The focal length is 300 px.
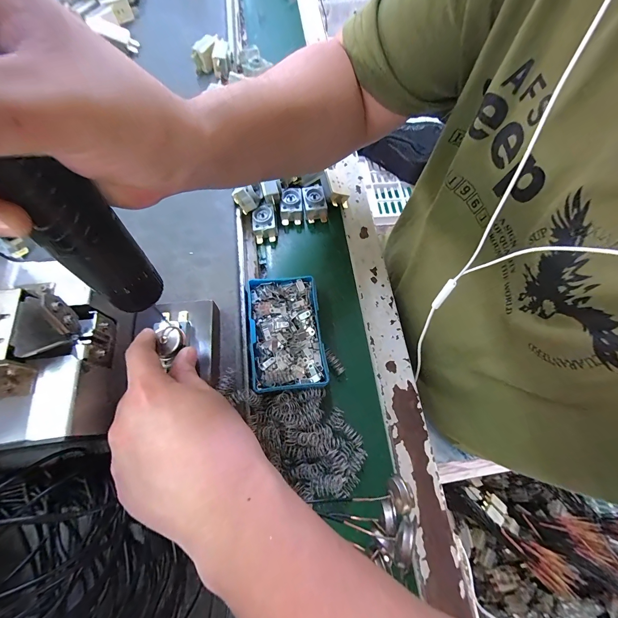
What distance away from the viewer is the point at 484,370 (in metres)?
0.268

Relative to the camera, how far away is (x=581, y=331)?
174 millimetres

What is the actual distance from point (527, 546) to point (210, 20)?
3.655ft

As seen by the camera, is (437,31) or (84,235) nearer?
(84,235)

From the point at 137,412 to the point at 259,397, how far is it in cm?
12.2

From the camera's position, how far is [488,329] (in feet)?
0.854

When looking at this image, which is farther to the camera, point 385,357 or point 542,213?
point 385,357

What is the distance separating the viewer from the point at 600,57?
147mm

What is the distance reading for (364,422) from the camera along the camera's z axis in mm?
318

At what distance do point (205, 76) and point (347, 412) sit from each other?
481mm

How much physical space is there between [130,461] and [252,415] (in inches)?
4.35

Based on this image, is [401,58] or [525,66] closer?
[525,66]

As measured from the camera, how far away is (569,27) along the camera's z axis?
159 millimetres

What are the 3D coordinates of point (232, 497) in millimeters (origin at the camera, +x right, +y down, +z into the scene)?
(-36, 89, 140)

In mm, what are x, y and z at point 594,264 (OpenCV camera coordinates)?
(157, -25, 163)

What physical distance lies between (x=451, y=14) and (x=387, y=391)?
0.967 feet

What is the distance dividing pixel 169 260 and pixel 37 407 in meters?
0.166

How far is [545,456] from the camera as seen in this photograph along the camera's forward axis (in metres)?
0.215

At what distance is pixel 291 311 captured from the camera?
0.308 metres

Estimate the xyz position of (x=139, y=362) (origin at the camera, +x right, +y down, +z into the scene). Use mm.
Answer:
(-108, 34, 189)

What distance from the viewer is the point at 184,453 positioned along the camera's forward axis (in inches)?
5.98

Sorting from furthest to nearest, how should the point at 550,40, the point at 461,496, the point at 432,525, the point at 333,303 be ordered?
the point at 461,496
the point at 333,303
the point at 432,525
the point at 550,40

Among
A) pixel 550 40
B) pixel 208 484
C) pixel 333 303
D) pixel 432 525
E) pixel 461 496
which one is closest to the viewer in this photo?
pixel 208 484
